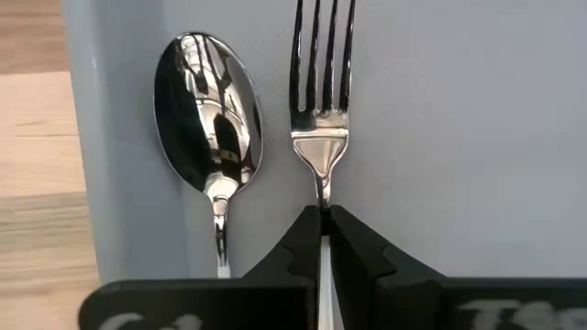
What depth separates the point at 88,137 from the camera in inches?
3.55

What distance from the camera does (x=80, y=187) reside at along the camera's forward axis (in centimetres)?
10.7

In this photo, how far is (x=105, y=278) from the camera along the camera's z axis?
0.096 meters

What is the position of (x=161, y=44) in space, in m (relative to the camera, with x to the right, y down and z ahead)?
(-0.046, -0.042, 0.100)

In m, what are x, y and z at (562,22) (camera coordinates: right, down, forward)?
(0.098, -0.054, 0.109)

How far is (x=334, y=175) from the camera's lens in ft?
0.362

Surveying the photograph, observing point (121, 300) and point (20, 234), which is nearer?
point (121, 300)

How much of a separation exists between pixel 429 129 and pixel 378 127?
2.0cm

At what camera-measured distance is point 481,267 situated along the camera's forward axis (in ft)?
0.389

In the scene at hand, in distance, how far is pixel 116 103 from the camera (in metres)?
0.091

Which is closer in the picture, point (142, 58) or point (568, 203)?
point (142, 58)

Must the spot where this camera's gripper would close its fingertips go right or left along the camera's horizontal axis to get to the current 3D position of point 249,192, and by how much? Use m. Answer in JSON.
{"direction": "left", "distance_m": 0.027}

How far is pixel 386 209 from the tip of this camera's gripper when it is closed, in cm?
2.5

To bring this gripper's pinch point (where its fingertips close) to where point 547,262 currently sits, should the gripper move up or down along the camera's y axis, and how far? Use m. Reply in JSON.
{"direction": "down", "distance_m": 0.020}

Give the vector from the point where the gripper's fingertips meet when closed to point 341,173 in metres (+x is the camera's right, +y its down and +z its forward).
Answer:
(0.007, -0.017, 0.001)

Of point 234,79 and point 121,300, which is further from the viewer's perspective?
point 234,79

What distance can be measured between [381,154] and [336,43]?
4.3 centimetres

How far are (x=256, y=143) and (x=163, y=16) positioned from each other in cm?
5.4

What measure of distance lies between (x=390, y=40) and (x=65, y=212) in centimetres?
13.3

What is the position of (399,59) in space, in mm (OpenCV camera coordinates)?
(37, -39, 107)

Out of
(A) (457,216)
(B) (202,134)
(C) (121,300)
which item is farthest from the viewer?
(A) (457,216)

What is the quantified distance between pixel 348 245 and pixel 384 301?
2.2 cm

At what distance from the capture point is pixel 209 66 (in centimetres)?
9.1

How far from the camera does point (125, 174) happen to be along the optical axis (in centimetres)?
9.6

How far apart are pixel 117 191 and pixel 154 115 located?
28 millimetres

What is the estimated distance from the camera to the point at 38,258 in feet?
0.359

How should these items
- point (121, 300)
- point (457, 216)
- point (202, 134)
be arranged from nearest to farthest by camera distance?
point (121, 300)
point (202, 134)
point (457, 216)
